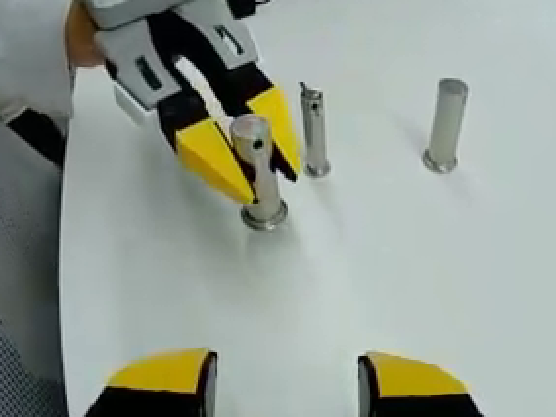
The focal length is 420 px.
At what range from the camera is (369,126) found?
0.317 metres

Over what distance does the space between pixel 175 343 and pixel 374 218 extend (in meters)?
0.140

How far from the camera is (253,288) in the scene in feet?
0.761

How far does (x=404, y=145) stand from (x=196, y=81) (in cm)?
21.5

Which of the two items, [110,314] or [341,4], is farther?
[341,4]

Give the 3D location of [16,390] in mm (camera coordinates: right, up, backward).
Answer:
(-160, -116, -202)

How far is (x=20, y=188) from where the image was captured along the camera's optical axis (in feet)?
0.955

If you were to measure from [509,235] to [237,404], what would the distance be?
0.187 m

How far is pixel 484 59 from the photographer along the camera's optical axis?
0.373 m

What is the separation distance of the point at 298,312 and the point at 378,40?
32.2cm

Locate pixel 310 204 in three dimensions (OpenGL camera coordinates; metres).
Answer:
(0.021, 0.002, -0.270)

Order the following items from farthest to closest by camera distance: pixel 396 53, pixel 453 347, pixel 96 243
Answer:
1. pixel 396 53
2. pixel 96 243
3. pixel 453 347

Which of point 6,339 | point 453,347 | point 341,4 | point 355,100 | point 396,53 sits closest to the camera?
point 453,347

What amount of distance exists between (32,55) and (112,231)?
14.2 cm

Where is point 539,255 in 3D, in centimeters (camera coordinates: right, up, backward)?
(16.0, -3.1, -21.8)

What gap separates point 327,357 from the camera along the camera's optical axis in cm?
20.0

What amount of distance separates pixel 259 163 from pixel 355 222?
8.2cm

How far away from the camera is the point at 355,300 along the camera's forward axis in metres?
0.219

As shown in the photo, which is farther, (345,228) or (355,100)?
(355,100)

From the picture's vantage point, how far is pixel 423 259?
231mm

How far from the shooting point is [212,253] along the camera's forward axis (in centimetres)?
25.1

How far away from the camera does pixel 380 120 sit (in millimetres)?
319

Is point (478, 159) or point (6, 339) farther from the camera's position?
point (478, 159)
